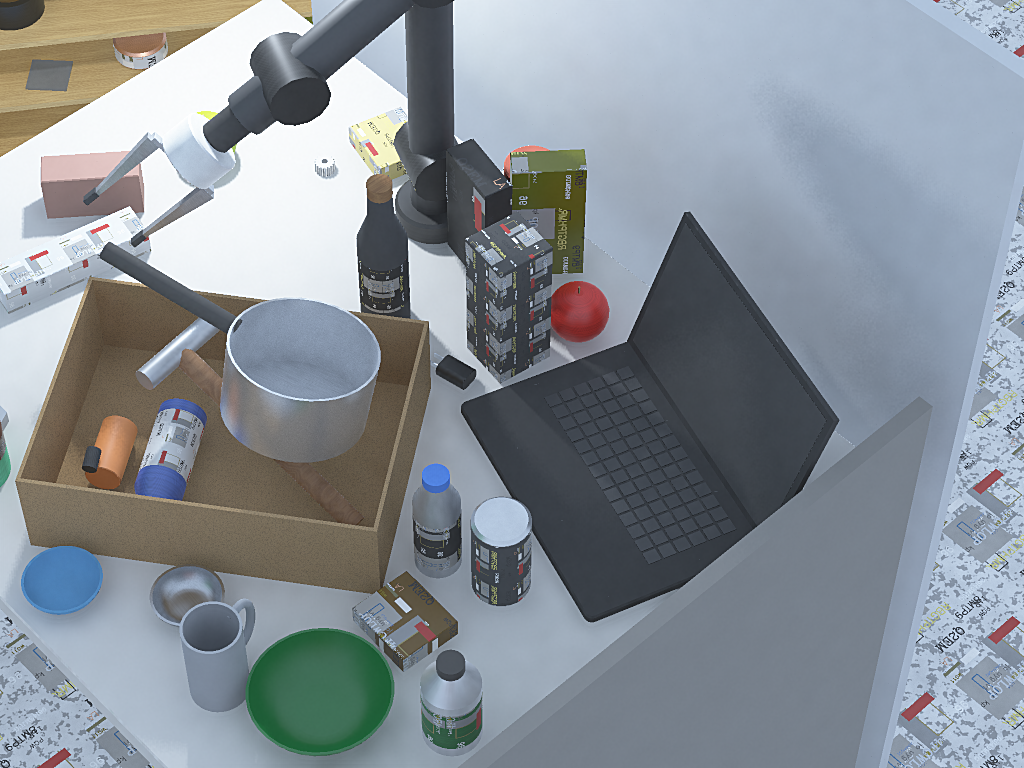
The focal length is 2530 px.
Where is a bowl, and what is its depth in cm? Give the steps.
Pixel: (184, 591)
Edges: (153, 610), (215, 574)
Apparent size = √((215 - 153)² + (610 - 574)²) = 72 px
Real size ≈ 7.9 cm
Distance = focal length · real size / apparent size = 2530 · 7.9 / 72 = 277.6 cm
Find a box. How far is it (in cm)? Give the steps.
Pixel: (508, 296)
Edges: (466, 298), (550, 298)
Apparent size = 550 - 466 = 84 px
Real size ≈ 9.8 cm
Distance = focal length · real size / apparent size = 2530 · 9.8 / 84 = 295.2 cm
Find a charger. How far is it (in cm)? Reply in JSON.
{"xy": [454, 371], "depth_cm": 297.2}
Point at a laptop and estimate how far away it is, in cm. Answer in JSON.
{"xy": [658, 437], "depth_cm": 292.1}
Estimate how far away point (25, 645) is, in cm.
367.7
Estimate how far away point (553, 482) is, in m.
2.880
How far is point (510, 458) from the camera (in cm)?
290.1
